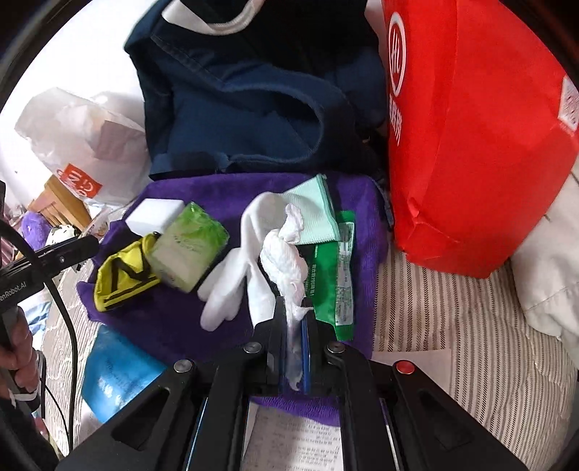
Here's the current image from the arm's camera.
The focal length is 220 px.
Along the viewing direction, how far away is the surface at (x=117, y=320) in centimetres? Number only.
16.6
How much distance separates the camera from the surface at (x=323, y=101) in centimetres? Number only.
14.6
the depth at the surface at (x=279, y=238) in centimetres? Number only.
12.2
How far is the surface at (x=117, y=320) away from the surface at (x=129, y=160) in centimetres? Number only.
29.0
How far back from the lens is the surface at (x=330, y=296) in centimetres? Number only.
17.1
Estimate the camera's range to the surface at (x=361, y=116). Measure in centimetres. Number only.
20.0
